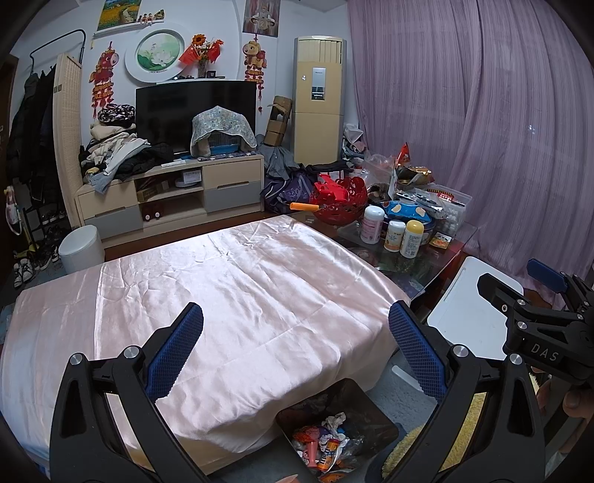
**Question:** depth of the spot at <195, 373>
**Answer:** 28 cm

**Question:** camera to the spot at <233, 195> distance pls
**Answer:** 170 cm

**Question:** dist the spot at <120, 222> to the spot at <333, 233>?
**Answer:** 145 cm

**Question:** What's the distance between the spot at <275, 209> and the spot at <322, 83>?
**Answer:** 126 cm

**Question:** Please estimate how far the spot at <233, 195> lies from the spot at <454, 235>.
**Answer:** 149 cm

**Question:** How much depth separates the spot at <454, 235> from the spot at <120, 222>?
**Answer:** 51 cm

